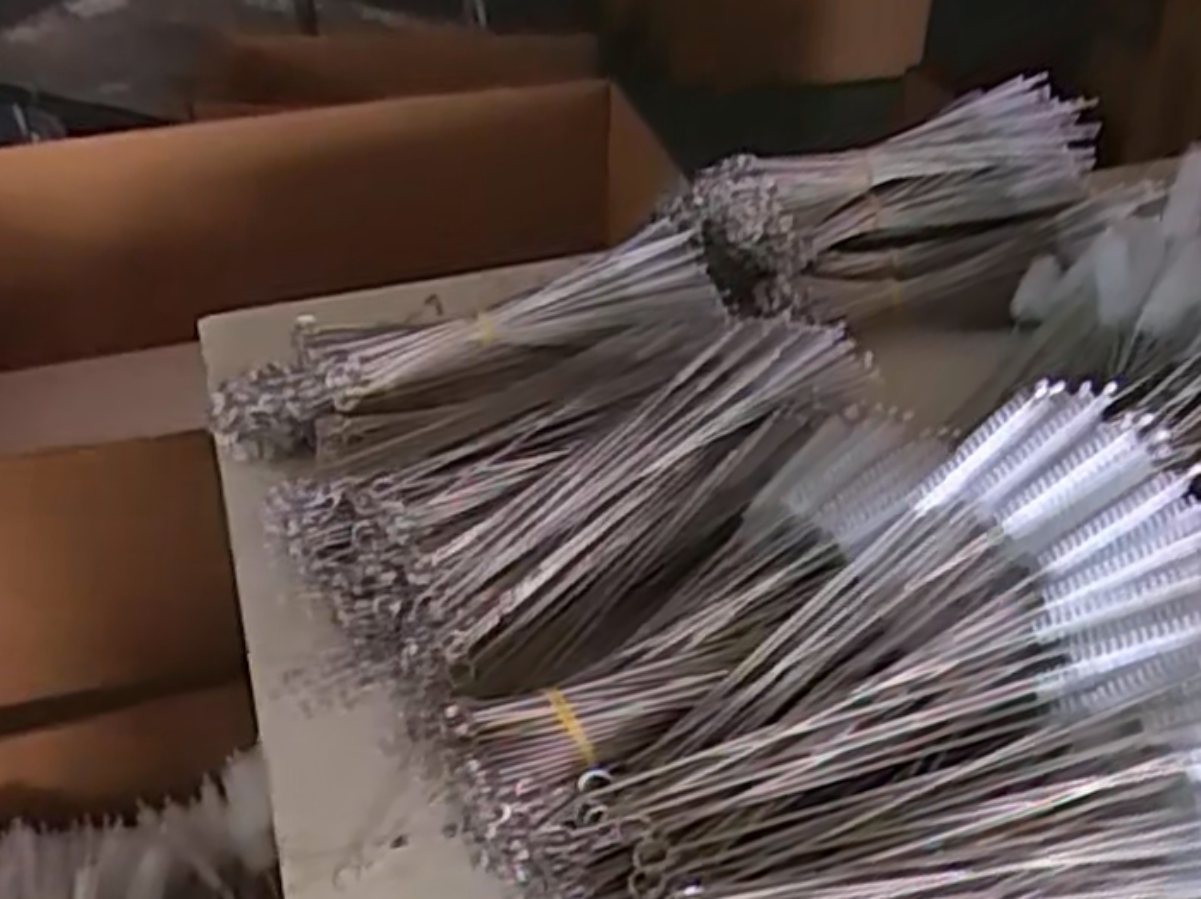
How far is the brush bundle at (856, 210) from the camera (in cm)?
65.1
